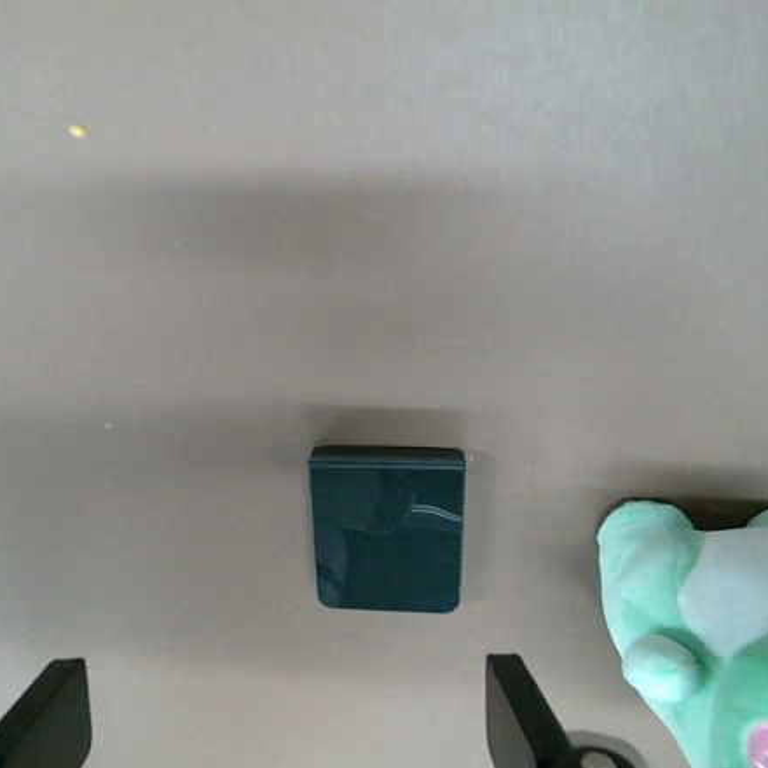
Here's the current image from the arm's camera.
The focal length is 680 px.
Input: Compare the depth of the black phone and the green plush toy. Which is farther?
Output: The black phone
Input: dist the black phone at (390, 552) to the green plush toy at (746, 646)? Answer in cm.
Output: Roughly 15.4 cm
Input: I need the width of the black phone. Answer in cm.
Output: Roughly 7.0 cm
